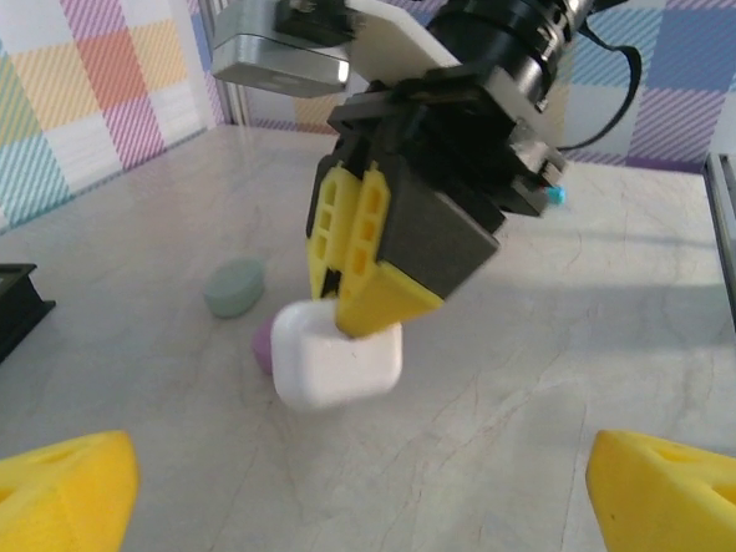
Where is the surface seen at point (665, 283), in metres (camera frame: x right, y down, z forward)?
(0.248, 0.006, 0.409)

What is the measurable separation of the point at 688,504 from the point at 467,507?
0.695ft

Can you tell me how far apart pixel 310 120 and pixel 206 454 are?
0.672 metres

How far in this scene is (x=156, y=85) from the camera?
73.5cm

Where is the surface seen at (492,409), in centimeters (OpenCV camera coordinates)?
(7.9, 8.5, 31.2)

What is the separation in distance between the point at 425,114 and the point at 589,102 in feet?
1.894

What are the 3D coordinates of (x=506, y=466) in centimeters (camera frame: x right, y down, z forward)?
(7.8, 10.8, 27.8)

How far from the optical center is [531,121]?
6.61 inches

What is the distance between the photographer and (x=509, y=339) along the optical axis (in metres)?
0.363

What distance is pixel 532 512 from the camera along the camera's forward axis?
0.837ft

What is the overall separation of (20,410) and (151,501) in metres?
0.135

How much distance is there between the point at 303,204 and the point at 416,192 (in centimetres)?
40.7

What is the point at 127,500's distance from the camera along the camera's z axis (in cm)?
9.2

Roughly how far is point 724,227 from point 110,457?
55.9 cm

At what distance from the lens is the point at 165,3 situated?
2.368 ft

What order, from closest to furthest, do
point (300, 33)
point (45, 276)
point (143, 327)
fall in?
point (300, 33) < point (143, 327) < point (45, 276)

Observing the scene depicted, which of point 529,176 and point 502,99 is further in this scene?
point 529,176

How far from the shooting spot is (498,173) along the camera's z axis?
186 mm

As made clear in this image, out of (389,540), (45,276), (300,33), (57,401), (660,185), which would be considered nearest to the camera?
(300,33)

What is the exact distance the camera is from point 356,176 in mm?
211

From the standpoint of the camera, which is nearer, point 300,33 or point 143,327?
point 300,33

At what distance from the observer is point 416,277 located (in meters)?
0.177

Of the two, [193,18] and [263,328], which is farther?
[193,18]
